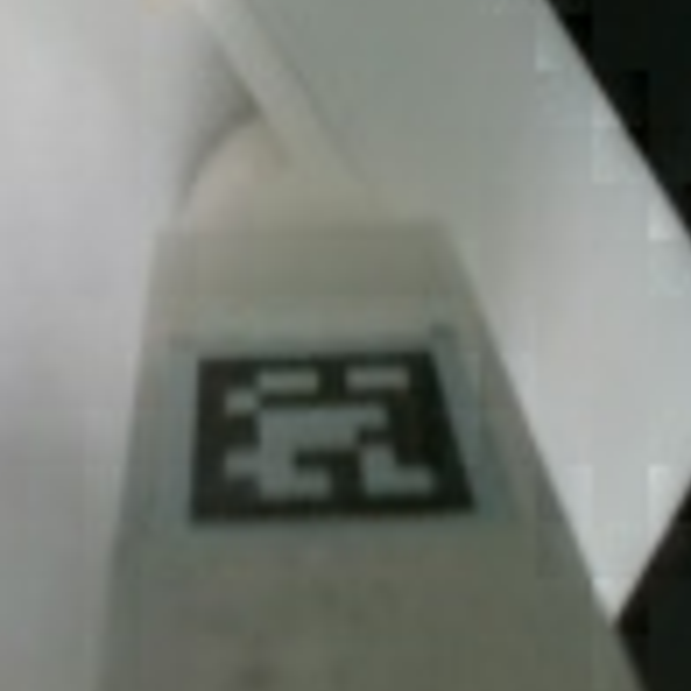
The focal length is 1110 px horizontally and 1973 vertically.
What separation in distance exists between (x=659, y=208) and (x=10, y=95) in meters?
0.080

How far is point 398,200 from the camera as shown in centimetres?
12.1

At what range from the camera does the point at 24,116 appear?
5.59 inches

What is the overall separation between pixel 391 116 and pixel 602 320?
0.027 meters

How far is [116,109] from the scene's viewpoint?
0.469ft

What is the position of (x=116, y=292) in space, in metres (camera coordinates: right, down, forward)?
(-0.031, -0.004, 0.147)

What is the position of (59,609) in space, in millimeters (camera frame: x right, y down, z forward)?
(-40, 21, 153)

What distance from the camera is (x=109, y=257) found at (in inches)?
5.74

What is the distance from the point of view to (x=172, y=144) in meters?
0.144

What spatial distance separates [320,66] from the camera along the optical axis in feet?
0.389

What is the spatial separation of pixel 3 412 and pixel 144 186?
26 millimetres

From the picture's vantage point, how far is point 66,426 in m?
0.149

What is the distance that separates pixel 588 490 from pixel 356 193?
0.107 feet

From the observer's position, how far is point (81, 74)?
0.142m

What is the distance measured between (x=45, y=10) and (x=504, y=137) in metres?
0.059

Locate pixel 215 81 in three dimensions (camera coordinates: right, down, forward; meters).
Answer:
(-0.017, -0.019, 0.144)

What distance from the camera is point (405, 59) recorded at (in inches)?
4.69
